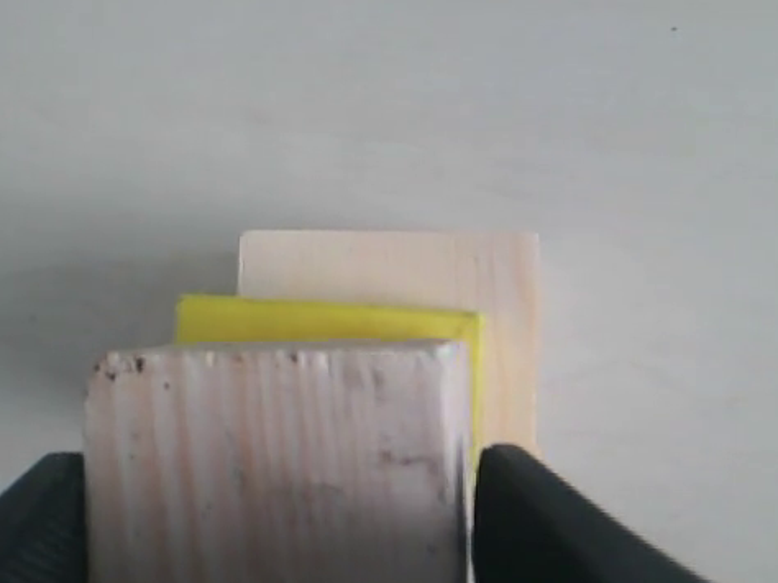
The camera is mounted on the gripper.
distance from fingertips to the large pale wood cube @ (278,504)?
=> 1.8 cm.
